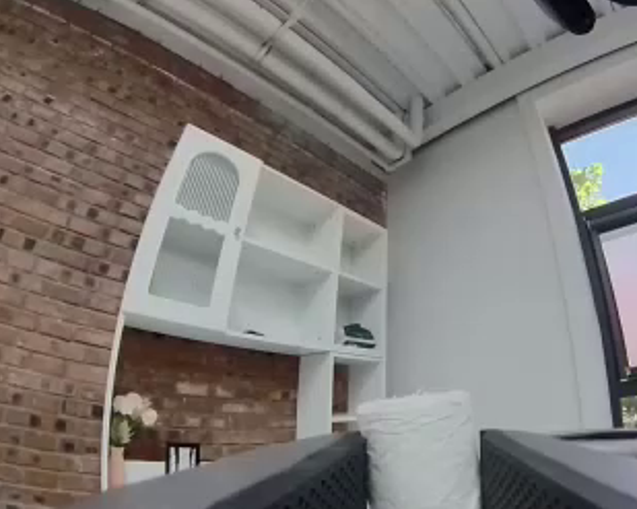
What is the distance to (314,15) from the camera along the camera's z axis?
167.0 cm

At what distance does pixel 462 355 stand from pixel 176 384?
48.66 inches

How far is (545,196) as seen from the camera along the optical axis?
1.227 meters

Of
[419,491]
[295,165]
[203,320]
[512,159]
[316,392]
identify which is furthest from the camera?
[295,165]

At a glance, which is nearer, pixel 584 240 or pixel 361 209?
pixel 584 240

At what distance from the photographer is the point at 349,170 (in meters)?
2.173

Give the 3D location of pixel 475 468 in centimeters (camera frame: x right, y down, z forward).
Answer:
(5.0, 7.7, 8.6)

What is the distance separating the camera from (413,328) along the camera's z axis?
1.624 m

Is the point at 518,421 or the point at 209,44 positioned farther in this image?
the point at 209,44

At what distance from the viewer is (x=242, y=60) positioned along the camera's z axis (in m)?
1.633

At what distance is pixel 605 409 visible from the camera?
2.392 feet

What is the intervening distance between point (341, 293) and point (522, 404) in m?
1.014

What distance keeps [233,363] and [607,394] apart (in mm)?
1506

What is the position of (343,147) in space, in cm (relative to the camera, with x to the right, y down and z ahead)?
(14.7, -74.5, 213.9)

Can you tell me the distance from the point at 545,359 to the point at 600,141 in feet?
4.659

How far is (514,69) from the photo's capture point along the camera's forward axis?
154.4 cm

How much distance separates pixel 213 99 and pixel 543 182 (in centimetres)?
180.0

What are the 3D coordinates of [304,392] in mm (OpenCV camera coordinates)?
(-83, 581, 1289)

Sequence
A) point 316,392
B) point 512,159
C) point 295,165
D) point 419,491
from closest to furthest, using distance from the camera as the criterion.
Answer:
point 419,491 < point 316,392 < point 512,159 < point 295,165

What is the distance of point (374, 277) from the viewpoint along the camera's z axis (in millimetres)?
1590

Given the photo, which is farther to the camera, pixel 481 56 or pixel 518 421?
pixel 481 56

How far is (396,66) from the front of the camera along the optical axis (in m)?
1.859

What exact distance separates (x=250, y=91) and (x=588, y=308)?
2.089 metres
